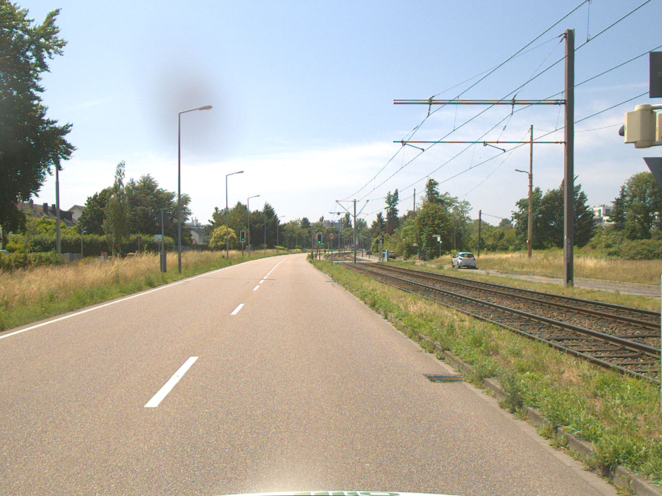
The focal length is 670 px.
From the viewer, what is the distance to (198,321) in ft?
46.3

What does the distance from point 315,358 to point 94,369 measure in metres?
2.98

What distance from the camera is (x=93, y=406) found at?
649cm

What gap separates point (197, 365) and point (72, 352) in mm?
2292

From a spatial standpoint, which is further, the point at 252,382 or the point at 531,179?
the point at 531,179

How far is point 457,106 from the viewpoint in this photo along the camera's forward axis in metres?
27.7

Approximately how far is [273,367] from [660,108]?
5240 millimetres

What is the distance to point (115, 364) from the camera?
8.91 metres

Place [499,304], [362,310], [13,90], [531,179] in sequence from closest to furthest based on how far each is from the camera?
[362,310] < [499,304] < [13,90] < [531,179]

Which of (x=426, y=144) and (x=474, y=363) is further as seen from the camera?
(x=426, y=144)

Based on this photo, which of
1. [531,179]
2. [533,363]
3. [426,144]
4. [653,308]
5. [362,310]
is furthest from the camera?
[531,179]

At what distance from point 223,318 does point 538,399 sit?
9.47m

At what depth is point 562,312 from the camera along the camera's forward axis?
19614 millimetres

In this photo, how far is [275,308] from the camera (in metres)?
17.4

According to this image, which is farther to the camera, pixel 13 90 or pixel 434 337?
pixel 13 90

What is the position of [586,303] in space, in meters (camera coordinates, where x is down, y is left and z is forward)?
(1.76, -8.55, 22.66)

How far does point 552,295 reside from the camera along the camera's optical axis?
25741 mm

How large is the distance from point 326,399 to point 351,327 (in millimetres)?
6504

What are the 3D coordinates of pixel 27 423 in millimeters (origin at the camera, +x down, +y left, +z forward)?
(1473, 2669, 5806)

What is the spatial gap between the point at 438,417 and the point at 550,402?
40.1 inches

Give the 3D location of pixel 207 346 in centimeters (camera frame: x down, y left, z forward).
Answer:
(148, 194, 1045)

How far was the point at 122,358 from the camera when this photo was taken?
9217 millimetres

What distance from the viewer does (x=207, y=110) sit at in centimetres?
3516
